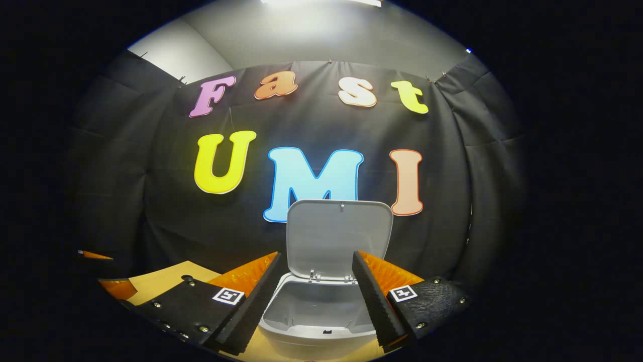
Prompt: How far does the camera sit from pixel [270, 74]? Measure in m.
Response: Approx. 0.639 m

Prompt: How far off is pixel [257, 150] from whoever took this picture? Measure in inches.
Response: Approx. 23.0 in

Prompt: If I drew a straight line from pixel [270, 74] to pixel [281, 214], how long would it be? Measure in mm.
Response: Approx. 809 mm

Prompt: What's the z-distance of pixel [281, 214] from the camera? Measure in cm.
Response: Approx. 55.6 cm

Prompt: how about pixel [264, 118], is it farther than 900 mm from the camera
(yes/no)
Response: No

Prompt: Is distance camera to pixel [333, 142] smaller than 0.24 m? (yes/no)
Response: No

